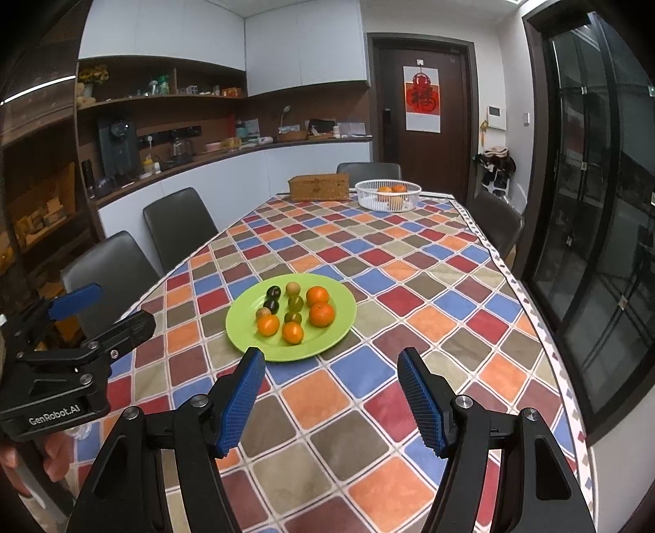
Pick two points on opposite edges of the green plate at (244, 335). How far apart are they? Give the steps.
Real span: about 21.8 cm
Opposite edges: (226, 333), (355, 301)
Span in the image = sqrt((355 - 226)^2 + (333 - 301)^2) = 133 px
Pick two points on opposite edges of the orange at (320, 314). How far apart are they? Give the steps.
Real span: about 4.0 cm
Opposite edges: (308, 314), (334, 314)
Span in the image = 334 - 308 = 26 px
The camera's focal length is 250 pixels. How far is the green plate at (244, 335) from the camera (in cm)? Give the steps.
Depth = focal length * real span / span in the image = 250 * 21.8 / 133 = 41.0 cm
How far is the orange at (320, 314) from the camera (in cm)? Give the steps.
Depth = focal length * real span / span in the image = 250 * 4.0 / 26 = 38.5 cm
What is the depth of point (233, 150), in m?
1.74
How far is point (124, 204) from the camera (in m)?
0.79
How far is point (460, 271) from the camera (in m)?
0.52
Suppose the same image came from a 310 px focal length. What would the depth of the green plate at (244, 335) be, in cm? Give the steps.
Depth = focal length * real span / span in the image = 310 * 21.8 / 133 = 50.8 cm
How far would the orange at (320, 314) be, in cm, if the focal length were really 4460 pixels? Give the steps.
Depth = focal length * real span / span in the image = 4460 * 4.0 / 26 = 686.2 cm
